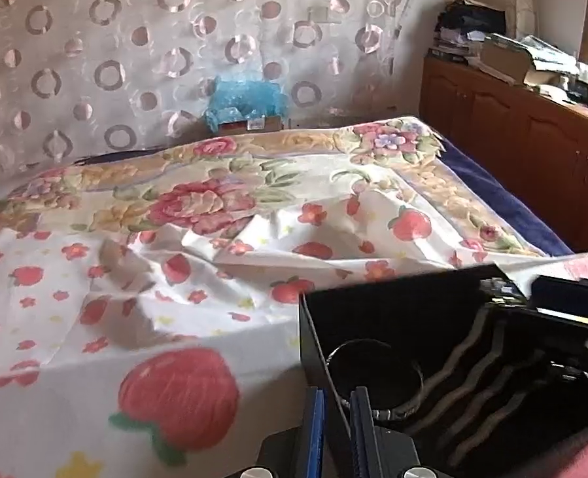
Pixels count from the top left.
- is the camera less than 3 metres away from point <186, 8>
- Yes
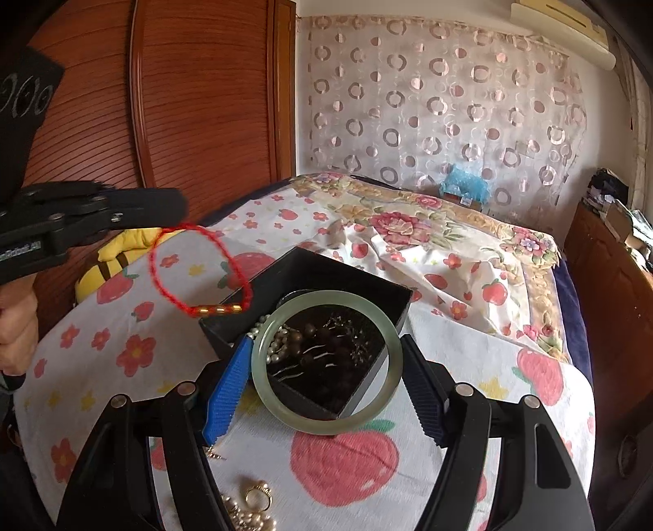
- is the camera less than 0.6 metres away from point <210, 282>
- Yes
